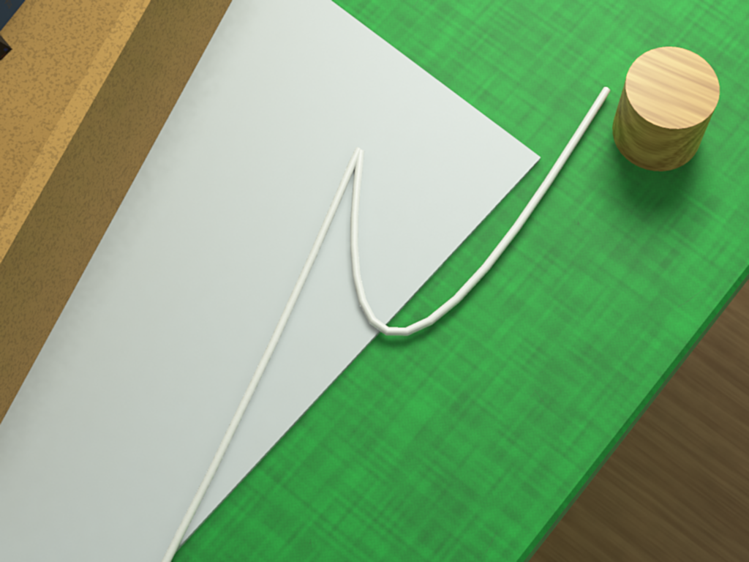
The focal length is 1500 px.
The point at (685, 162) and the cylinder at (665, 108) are 3.7 centimetres apart.
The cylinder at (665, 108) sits 57.3 centimetres from the camera.
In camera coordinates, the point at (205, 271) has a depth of 58.4 centimetres.
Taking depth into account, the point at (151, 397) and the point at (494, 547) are 13.9 centimetres apart.
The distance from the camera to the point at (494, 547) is 54.5 centimetres.
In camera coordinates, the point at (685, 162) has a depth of 60.3 centimetres.
